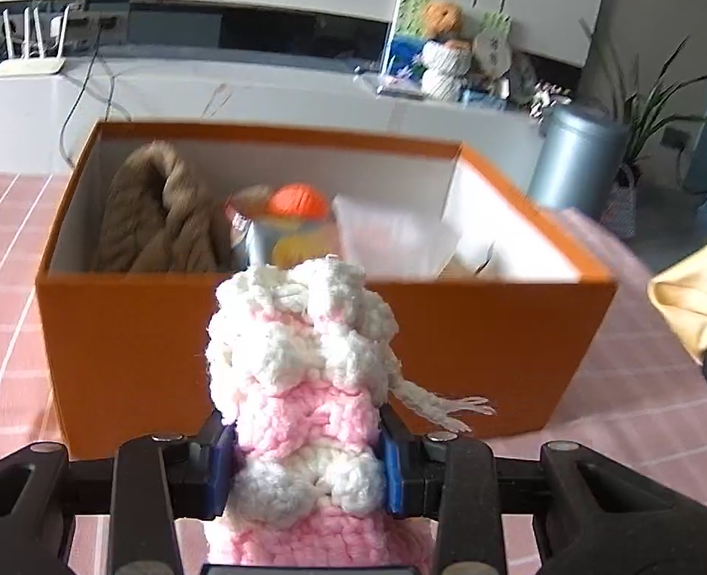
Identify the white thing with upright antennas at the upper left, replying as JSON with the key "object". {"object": "Wi-Fi router"}
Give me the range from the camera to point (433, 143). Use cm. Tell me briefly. The camera is 44.5 centimetres from point (433, 143).
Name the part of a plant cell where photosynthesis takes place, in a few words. The chloroplast
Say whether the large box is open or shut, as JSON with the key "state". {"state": "open"}
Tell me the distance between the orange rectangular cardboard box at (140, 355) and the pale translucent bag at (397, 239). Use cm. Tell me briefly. Straight line: 18.3 centimetres.
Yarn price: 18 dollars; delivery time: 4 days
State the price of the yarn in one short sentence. The yarn costs 18 dollars.
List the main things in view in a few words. Box, crocheted item, gripper, router, bin, plant
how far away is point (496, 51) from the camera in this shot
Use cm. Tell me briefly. It's 160.5 centimetres away.
